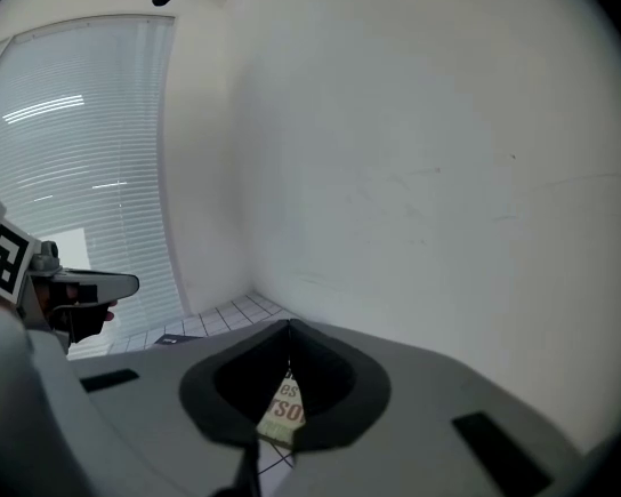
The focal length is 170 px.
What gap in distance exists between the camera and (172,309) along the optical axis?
52.1 centimetres

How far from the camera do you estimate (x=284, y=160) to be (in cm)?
40.5

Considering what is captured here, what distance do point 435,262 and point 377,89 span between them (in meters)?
0.289

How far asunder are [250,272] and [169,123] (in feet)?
2.291

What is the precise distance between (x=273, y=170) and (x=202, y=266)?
1.432 ft

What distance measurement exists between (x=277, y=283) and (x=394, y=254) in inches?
15.04

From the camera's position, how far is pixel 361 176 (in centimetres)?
28.4

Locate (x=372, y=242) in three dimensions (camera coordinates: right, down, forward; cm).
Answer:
(11.0, -0.9, 30.0)

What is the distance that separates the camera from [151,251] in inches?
18.55

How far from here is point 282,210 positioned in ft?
1.497

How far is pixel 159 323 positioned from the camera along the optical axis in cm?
47.9

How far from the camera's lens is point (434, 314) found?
244 mm

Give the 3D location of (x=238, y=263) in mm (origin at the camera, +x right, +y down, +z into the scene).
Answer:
(-296, 64, 669)

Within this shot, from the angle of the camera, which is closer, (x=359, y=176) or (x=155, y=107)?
(x=359, y=176)

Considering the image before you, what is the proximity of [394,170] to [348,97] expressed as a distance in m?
0.164

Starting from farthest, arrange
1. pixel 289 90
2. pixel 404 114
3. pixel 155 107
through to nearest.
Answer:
pixel 155 107, pixel 289 90, pixel 404 114

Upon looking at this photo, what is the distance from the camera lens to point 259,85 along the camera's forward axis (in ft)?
1.306

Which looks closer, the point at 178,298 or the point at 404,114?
the point at 404,114

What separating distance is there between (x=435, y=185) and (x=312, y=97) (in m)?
0.305

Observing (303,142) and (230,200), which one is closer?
(303,142)

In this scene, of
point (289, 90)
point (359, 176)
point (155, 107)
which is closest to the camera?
point (359, 176)

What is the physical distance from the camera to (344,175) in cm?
30.6

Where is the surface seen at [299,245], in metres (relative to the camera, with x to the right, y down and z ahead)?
(-0.027, -0.009, 0.437)
